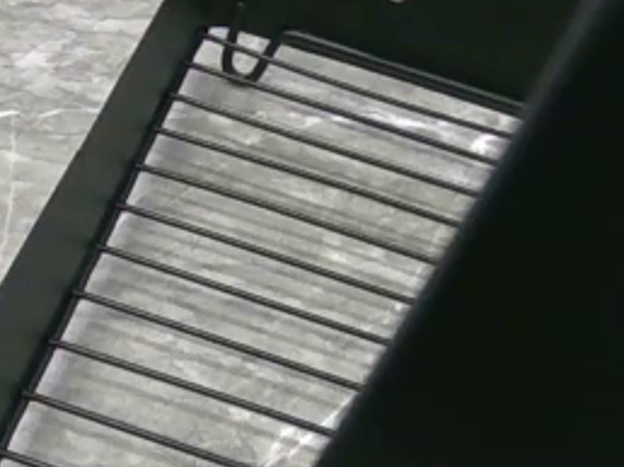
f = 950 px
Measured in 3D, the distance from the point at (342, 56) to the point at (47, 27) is 4.4 inches.
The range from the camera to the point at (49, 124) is 12.7 inches.
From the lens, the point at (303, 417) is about 10.6 inches away.
